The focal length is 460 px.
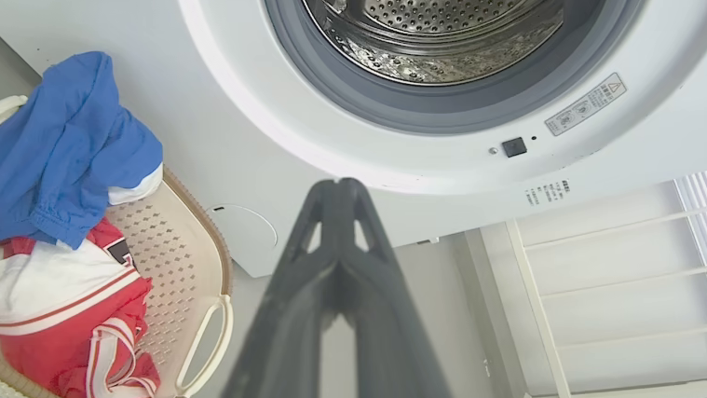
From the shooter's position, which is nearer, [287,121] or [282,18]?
[282,18]

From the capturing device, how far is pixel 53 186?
1.357ft

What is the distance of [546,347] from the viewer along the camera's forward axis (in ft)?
6.62

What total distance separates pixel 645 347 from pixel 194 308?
1.87 meters

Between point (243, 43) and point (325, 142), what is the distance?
149mm

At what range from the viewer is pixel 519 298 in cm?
210.4

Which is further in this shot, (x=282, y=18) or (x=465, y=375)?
(x=465, y=375)

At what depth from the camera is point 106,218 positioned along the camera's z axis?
20.46 inches

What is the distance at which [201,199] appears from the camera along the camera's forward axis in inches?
25.13

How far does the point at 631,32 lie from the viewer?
41.0 centimetres

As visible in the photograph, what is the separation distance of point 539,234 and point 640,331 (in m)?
0.52

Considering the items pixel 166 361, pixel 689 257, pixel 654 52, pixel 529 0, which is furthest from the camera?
pixel 689 257

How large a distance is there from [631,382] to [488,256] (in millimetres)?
728

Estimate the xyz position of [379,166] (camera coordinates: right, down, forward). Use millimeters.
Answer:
(31, -40, 566)

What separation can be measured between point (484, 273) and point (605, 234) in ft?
1.71

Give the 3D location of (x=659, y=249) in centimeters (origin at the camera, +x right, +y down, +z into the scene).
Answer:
(119.1, 19.6, 179.7)

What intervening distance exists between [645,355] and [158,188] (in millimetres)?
1961

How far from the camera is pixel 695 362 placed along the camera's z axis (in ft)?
5.61

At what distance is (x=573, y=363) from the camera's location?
6.416ft

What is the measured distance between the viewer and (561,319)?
1.99m

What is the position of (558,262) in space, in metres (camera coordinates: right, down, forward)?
(0.881, 0.274, 2.008)

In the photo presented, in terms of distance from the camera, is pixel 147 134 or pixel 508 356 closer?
pixel 147 134

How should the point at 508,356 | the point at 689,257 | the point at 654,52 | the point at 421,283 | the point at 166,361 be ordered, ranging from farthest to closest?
the point at 508,356
the point at 689,257
the point at 421,283
the point at 166,361
the point at 654,52
